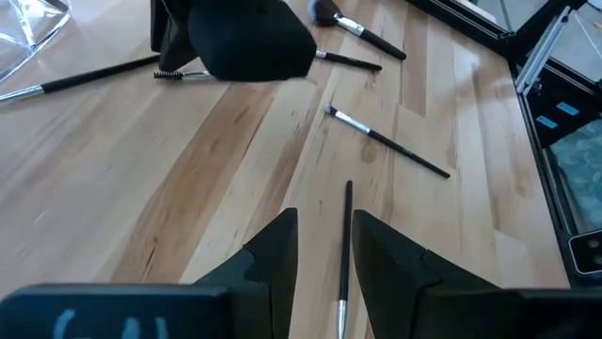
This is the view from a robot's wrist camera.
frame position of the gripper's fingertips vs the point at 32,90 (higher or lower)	lower
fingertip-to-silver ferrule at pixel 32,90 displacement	left: 0.205 metres, up: 0.037 metres and forward: 0.126 metres
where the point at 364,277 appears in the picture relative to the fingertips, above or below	below
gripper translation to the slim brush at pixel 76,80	left: 0.185 metres, up: 0.043 metres and forward: 0.146 metres
